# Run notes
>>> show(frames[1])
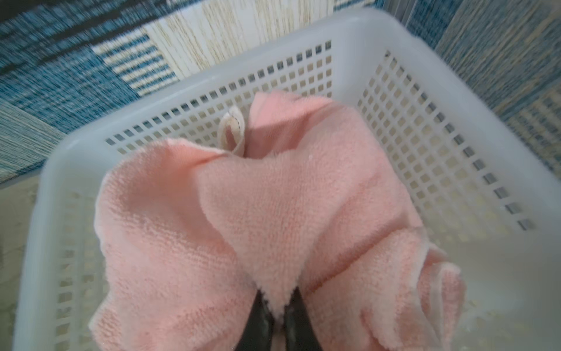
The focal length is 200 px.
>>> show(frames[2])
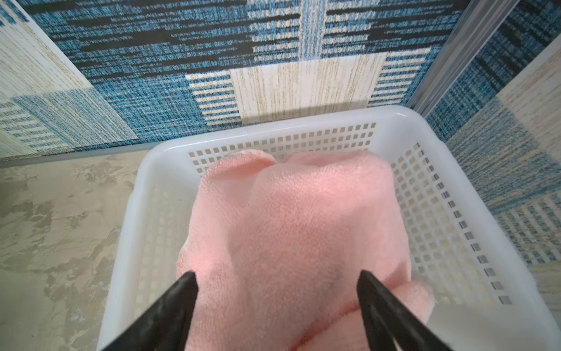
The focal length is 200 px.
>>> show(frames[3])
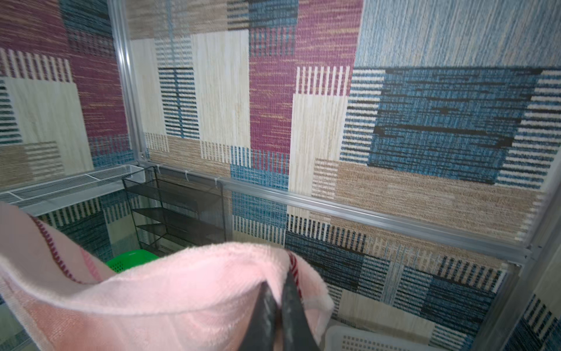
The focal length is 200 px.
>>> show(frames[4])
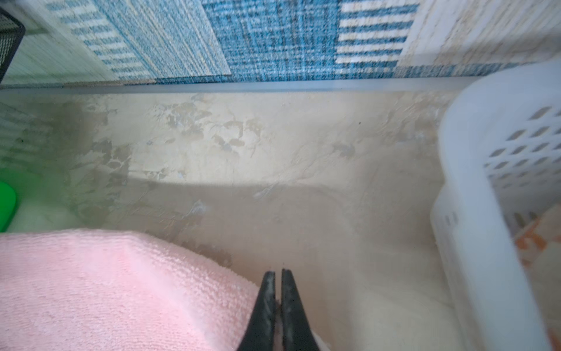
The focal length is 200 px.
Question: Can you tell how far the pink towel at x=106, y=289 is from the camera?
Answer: 171 millimetres.

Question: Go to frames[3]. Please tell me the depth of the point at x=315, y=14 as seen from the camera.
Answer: 450 millimetres.

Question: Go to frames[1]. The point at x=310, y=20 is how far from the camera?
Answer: 301 millimetres.

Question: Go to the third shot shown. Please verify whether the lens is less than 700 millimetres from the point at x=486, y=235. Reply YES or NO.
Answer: YES.

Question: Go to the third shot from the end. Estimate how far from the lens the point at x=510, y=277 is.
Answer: 168 millimetres.

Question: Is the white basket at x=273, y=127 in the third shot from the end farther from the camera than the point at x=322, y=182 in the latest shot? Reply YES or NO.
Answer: YES.

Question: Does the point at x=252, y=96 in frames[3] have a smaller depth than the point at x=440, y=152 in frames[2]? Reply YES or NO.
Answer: NO.

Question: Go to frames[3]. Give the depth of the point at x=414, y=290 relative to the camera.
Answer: 560 millimetres.

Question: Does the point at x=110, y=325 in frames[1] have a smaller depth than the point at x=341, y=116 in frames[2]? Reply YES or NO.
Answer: YES.

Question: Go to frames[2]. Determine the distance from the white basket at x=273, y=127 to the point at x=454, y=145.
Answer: 330 millimetres.

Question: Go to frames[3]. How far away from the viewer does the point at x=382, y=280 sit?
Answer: 588 millimetres.

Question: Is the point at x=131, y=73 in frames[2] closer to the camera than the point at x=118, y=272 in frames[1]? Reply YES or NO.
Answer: NO.

